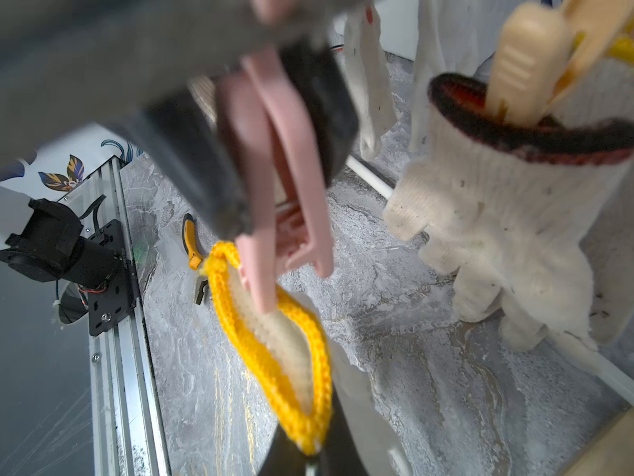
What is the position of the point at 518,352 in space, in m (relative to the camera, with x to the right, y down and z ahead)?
(0.183, 0.097, 0.246)

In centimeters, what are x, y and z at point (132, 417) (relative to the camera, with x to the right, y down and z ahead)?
(-22.9, 20.6, 33.0)

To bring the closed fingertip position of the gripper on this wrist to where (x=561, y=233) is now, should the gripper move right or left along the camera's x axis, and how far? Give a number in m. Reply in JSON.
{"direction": "right", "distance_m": 0.084}

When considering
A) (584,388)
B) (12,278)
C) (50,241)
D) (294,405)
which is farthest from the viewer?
(12,278)

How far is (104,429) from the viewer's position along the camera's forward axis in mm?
331

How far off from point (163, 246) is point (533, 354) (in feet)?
1.64

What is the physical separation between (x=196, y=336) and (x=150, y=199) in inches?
11.65

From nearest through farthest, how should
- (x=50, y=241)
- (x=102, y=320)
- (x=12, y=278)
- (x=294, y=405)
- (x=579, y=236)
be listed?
(x=294, y=405)
(x=579, y=236)
(x=50, y=241)
(x=102, y=320)
(x=12, y=278)

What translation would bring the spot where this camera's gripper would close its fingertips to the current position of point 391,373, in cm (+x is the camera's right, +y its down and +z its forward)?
(7.4, 7.7, 17.2)

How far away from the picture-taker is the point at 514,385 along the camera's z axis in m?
0.24

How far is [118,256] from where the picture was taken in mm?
452

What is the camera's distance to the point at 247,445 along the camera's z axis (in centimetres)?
27.8

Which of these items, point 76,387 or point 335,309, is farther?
point 76,387

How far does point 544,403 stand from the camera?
0.745 ft

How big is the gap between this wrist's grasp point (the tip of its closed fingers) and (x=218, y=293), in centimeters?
4.7

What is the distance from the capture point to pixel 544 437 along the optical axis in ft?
0.72

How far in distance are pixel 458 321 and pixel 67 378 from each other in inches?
20.64

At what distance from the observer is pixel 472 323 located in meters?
0.27

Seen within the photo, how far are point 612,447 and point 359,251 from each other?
0.25 metres

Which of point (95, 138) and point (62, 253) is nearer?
point (62, 253)

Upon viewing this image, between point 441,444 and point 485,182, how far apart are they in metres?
0.24

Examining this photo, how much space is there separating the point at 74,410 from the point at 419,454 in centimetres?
43.2

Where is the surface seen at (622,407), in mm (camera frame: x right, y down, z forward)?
(239, 123, 214)

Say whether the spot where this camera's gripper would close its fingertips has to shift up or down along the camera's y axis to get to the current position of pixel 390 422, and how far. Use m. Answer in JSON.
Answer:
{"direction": "down", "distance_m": 0.111}

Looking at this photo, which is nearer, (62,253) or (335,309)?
(335,309)

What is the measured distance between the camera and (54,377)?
0.39m

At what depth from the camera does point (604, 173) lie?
0.240 ft
